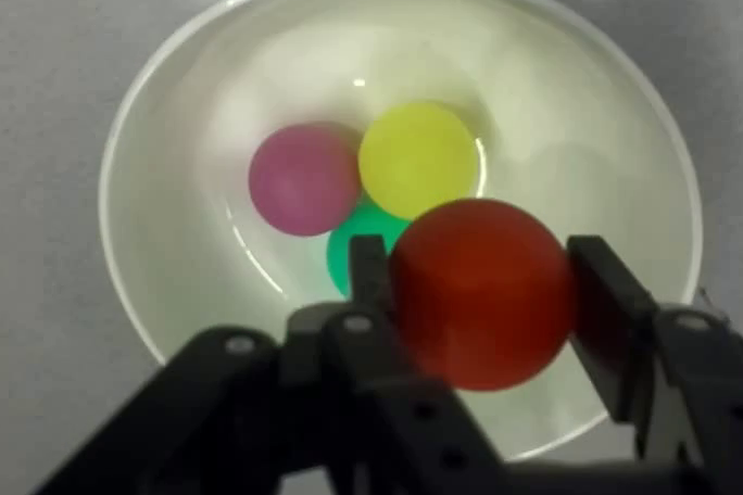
required jaw opening for the pinkish-purple ball at (x=305, y=178):
3.8 centimetres
range to the pinkish-purple ball at (x=305, y=178):
26.6 centimetres
the yellow ball at (x=418, y=160)-the red ball at (x=483, y=301) closer to camera:
the red ball
